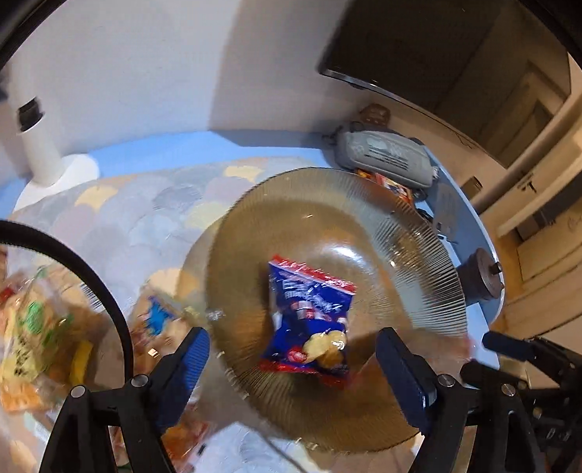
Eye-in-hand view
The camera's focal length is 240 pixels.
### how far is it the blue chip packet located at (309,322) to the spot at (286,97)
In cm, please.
35 cm

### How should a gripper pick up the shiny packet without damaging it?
Pinch an edge gently, without crushing it.

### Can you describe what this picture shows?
A gripper's dark fingers reach over a table with a patterned cloth, where a large round bowl holds a blue and red packet and more shiny packets lie to the left.

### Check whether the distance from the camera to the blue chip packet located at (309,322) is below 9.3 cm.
No

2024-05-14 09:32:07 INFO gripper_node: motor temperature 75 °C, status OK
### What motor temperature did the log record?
75 °C

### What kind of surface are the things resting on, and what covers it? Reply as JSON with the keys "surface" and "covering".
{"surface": "blue table", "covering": "patterned cloth"}

